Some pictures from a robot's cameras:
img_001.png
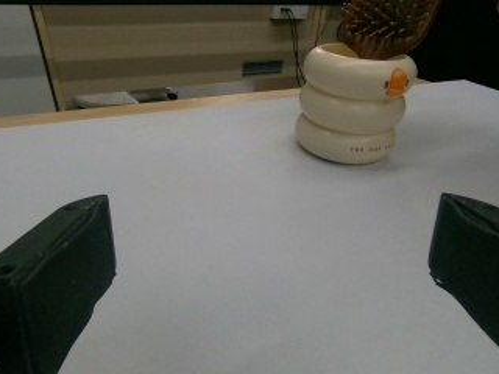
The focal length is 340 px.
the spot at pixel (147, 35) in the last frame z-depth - 1309 millimeters
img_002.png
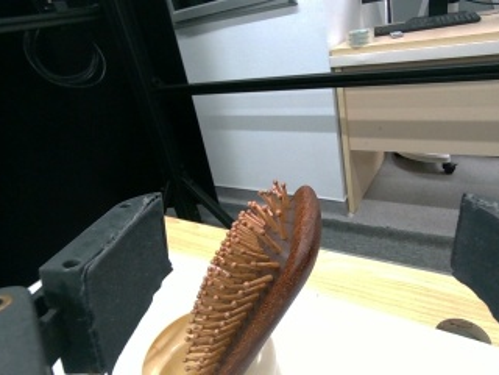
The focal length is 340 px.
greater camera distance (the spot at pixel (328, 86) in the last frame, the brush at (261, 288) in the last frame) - the spot at pixel (328, 86) in the last frame
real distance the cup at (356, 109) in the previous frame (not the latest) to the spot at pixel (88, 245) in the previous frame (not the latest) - 273 millimeters
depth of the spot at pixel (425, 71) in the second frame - 833 millimeters
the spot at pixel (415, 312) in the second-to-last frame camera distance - 194 millimeters
